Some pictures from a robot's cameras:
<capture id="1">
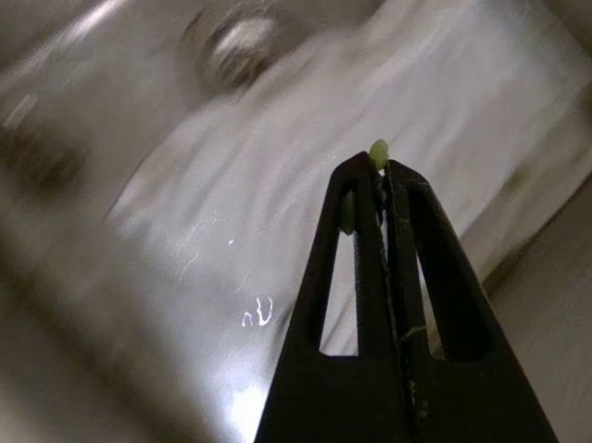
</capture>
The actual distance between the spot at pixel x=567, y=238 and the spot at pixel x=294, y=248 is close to 0.225 m.
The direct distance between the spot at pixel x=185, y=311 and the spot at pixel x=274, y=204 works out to 0.106 m.
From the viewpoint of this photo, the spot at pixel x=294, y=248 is 0.467 m away.
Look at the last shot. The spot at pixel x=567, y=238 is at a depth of 0.482 m.
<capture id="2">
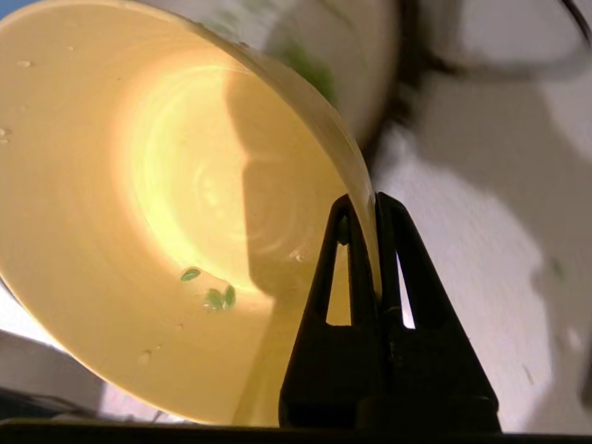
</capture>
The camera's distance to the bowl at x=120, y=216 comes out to 0.198 m.
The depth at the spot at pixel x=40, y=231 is 0.180 m.
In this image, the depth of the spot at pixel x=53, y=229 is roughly 0.183 m.
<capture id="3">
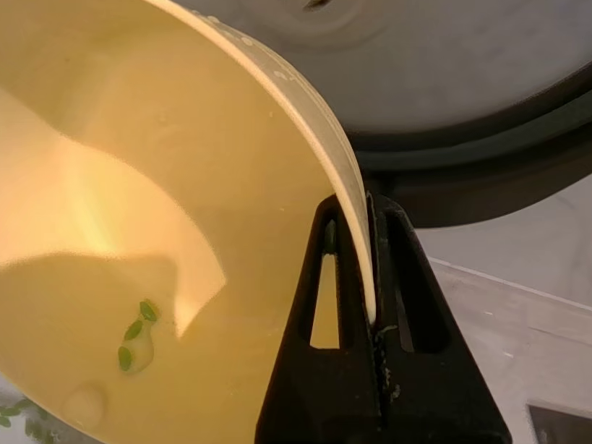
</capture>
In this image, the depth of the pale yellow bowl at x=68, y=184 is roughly 0.195 m.
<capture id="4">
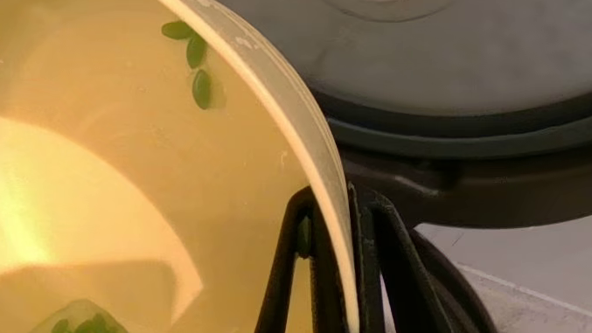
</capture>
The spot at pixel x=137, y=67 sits 0.164 m from the camera.
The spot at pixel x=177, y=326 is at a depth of 0.189 m.
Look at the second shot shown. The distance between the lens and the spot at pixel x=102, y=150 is 0.183 m.
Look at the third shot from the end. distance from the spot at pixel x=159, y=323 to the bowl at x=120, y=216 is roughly 0.055 m
